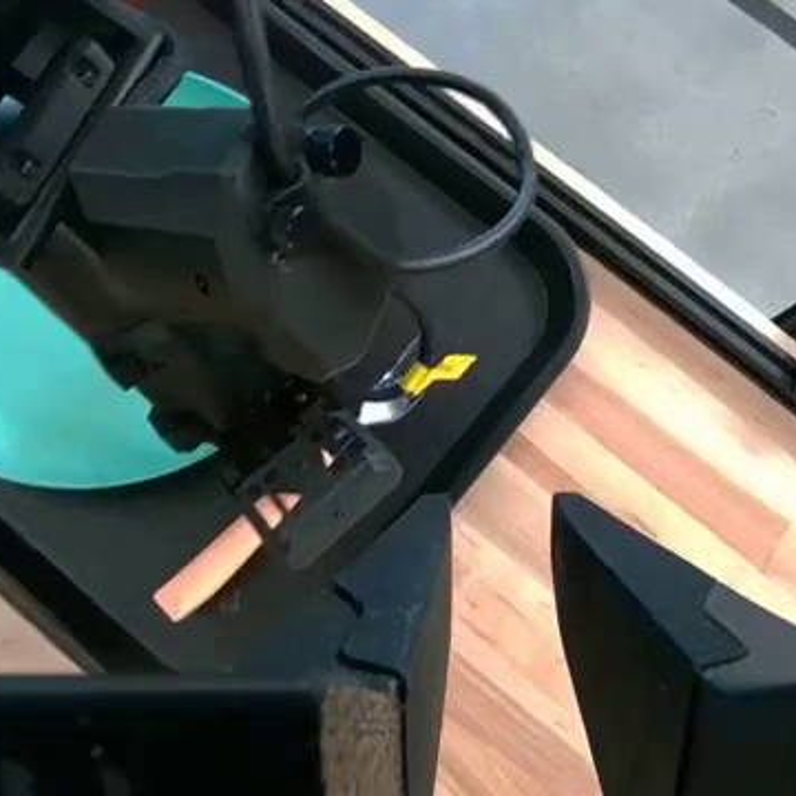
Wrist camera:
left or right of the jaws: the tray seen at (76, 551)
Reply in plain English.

To reach the tray seen at (76, 551), the hand has to go left.

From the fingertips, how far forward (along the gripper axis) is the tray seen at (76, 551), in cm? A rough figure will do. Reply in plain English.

Projected onto the approach axis, the distance from the fingertips to the tray seen at (76, 551) comes to 23 cm.

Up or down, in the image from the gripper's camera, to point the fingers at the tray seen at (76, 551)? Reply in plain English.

In the wrist camera frame, the gripper points at the tray seen at (76, 551) by going down.

